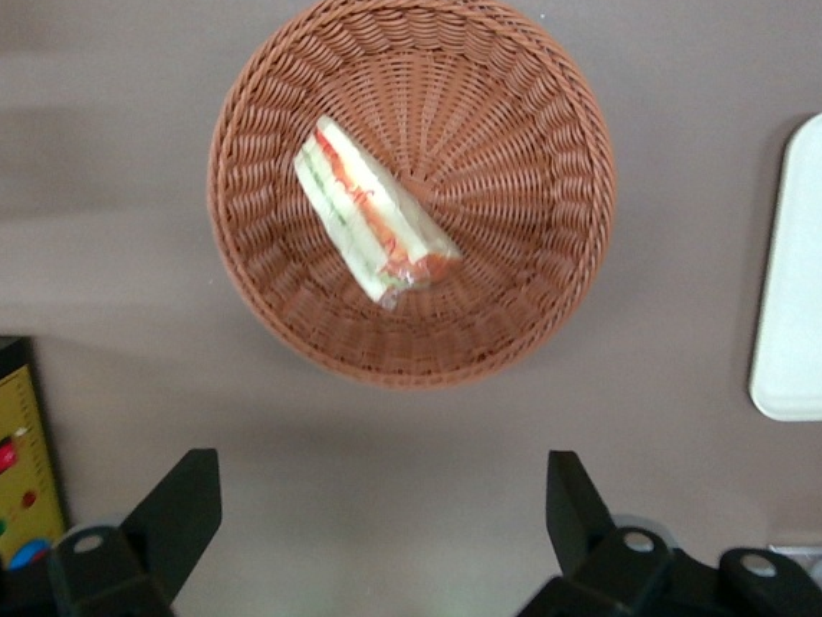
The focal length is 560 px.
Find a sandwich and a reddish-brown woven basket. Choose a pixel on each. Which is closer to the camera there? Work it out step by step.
Sandwich: pixel (374, 210), depth ≈ 35.8 cm
Reddish-brown woven basket: pixel (542, 114), depth ≈ 41.3 cm
Compare the depths: 35.8 < 41.3
Answer: sandwich
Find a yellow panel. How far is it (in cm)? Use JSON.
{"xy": [0, 453], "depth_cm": 46.4}
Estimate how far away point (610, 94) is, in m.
0.428
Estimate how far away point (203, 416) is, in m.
0.519
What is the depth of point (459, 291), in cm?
46.2
